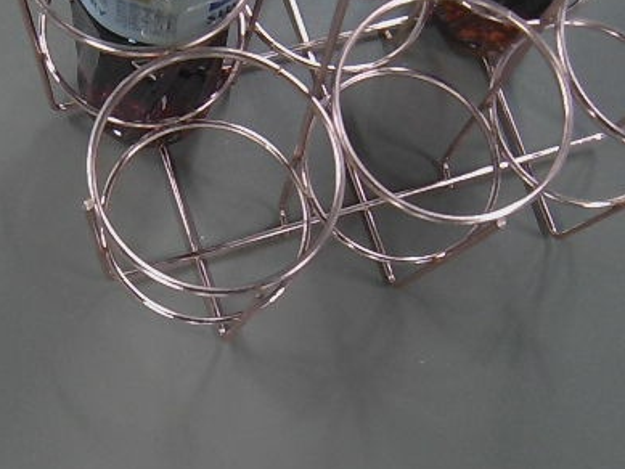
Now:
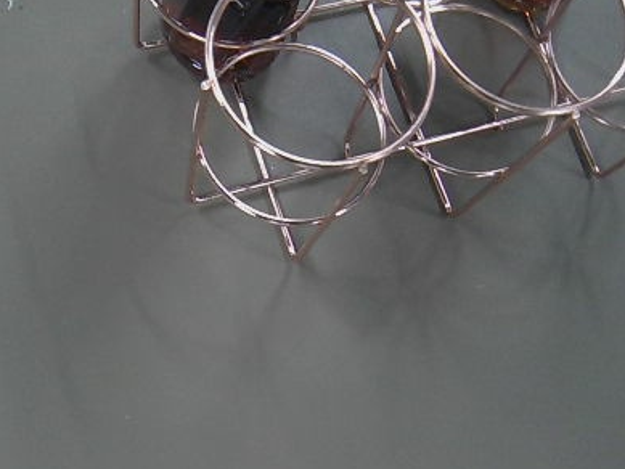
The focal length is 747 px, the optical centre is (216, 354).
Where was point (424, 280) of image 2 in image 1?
[364, 356]
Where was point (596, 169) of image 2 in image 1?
[554, 230]
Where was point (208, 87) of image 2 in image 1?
[90, 207]
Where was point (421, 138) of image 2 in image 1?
[364, 202]
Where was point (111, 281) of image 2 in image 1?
[29, 367]
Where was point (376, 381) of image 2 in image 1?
[311, 467]
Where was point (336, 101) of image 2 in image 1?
[271, 165]
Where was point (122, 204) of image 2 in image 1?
[41, 282]
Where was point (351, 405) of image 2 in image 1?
out of view
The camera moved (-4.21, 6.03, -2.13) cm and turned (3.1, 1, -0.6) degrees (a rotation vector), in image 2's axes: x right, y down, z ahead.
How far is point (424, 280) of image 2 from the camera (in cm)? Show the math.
In image 1: (364, 356)
Lens distortion: small
Corrected for the turn = (364, 356) rotated by (-3.1, -1, 0.6) degrees = (350, 398)
Shift in y = 398 − 280 = 118 px
Pixels from centre = 398 − 354 = 44 px
Depth = (focal length × move down − pixels from centre × move ahead) ÷ shift = (747 × 6.03 − 44 × (-2.13)) ÷ 118 = (4504.41 − (-93.72)) ÷ 118 = 4598.13 ÷ 118 = 39.0 cm
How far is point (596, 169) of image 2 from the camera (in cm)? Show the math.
In image 1: (554, 230)
Lens distortion: small
Corrected for the turn = (554, 230) rotated by (-3.1, -1, 0.6) degrees = (537, 275)
Shift in y = 275 − 169 = 106 px
Pixels from centre = 275 − 354 = -79 px
Depth = (focal length × move down − pixels from centre × move ahead) ÷ shift = (747 × 6.03 − (-79) × (-2.13)) ÷ 106 = (4504.41 − 168.27) ÷ 106 = 4336.14 ÷ 106 = 40.9 cm
